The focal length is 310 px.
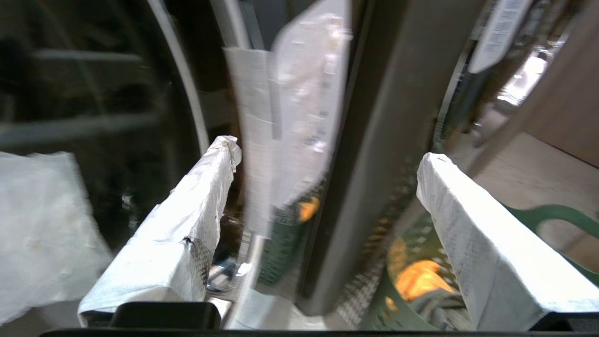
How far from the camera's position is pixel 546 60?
46.9 centimetres

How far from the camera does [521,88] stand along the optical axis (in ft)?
1.49
